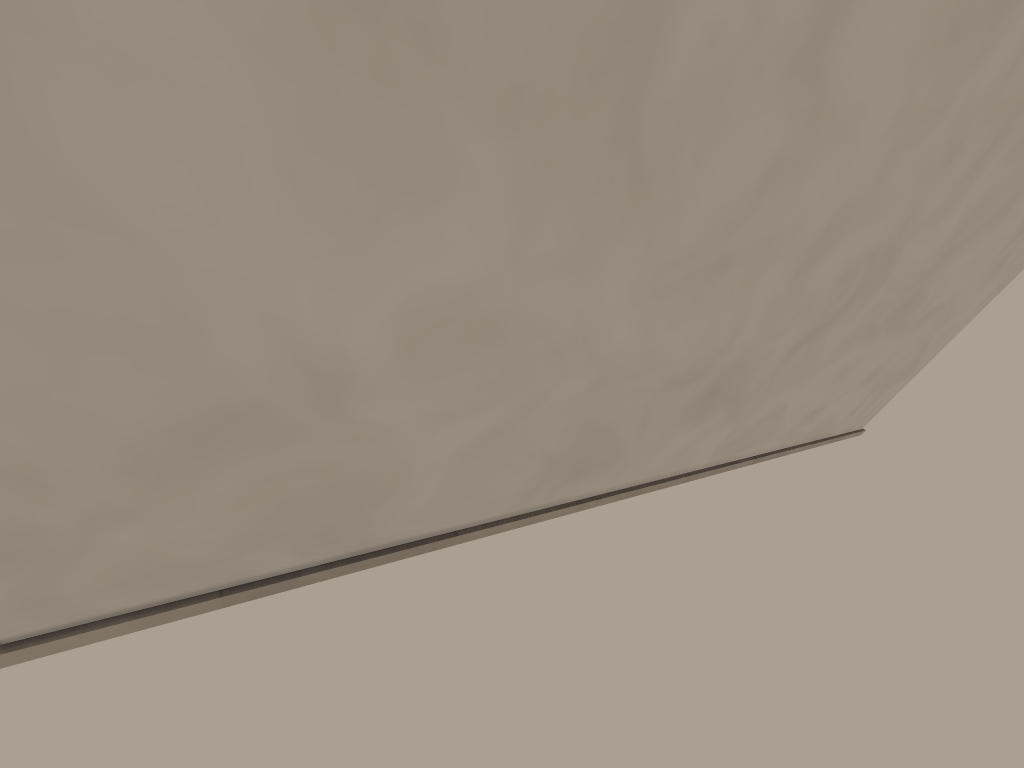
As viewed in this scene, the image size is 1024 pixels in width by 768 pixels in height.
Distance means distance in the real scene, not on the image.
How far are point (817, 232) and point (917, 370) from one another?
245.7cm

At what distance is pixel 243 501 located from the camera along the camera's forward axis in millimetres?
806

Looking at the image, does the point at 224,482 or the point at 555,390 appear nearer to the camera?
the point at 224,482

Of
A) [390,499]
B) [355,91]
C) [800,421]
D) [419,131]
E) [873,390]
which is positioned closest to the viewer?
[355,91]

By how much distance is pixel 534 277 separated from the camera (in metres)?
0.793

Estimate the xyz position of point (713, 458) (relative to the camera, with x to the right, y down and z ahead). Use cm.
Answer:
(98.6, 36.5, 191.8)

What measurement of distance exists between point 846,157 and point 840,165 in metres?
0.020

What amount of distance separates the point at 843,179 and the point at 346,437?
142.0cm

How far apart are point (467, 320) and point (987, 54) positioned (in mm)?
1509

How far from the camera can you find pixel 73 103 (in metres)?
0.404

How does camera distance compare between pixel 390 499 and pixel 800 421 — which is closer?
pixel 390 499

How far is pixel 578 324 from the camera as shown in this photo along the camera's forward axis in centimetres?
93.2

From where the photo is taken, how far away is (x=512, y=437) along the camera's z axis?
1084mm

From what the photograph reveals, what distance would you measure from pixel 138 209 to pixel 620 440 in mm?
1295

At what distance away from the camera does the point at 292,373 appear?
0.686 metres

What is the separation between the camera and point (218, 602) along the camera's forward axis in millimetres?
926

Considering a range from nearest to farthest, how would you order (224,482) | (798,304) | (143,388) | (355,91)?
(355,91) → (143,388) → (224,482) → (798,304)

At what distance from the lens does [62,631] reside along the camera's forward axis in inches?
31.24

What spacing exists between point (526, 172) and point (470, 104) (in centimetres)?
13.5

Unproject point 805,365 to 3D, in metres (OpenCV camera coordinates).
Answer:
(1.291, -0.081, 1.724)

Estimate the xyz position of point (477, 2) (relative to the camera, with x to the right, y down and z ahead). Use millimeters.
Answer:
(-44, -485, 498)

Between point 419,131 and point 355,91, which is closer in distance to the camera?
point 355,91

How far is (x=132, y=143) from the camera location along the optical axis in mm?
439
